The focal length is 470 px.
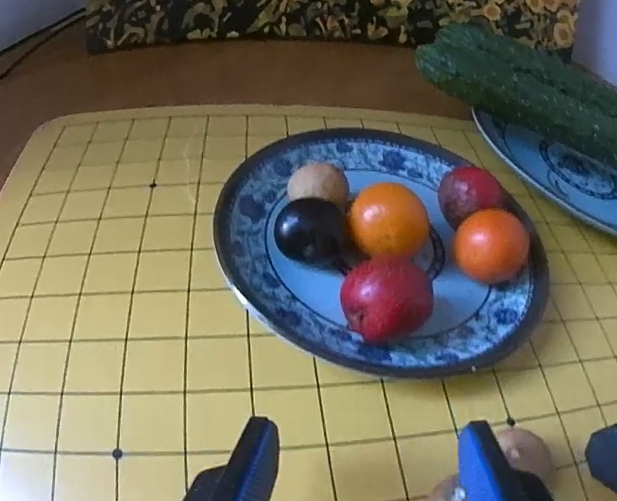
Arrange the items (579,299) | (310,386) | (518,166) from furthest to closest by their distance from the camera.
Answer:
(518,166), (579,299), (310,386)

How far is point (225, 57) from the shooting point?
344mm

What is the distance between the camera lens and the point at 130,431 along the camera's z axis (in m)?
0.139

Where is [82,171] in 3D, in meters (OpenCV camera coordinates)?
(-0.123, -0.046, 0.229)

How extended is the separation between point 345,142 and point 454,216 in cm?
7.4

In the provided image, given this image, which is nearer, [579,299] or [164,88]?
[579,299]

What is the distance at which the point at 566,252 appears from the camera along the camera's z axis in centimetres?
22.4

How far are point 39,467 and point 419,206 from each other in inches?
6.80

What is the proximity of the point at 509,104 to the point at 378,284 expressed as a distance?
0.177 meters

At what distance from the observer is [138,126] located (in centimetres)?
26.1

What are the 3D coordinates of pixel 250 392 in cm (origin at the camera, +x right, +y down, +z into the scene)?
(-2.1, 4.8, 15.4)

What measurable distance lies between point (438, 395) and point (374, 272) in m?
0.053

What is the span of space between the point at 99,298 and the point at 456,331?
0.144m

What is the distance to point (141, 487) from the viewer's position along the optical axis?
0.126m

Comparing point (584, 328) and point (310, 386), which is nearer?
point (310, 386)

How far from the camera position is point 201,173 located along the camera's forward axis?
0.233 meters

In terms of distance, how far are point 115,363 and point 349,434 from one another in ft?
0.288

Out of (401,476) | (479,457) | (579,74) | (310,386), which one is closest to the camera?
(479,457)

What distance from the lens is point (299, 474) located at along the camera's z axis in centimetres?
13.5

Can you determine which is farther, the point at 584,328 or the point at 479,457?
the point at 584,328

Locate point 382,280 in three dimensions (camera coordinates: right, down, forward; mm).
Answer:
(24, 10, 151)

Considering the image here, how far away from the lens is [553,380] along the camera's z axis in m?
0.167

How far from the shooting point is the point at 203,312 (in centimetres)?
17.5
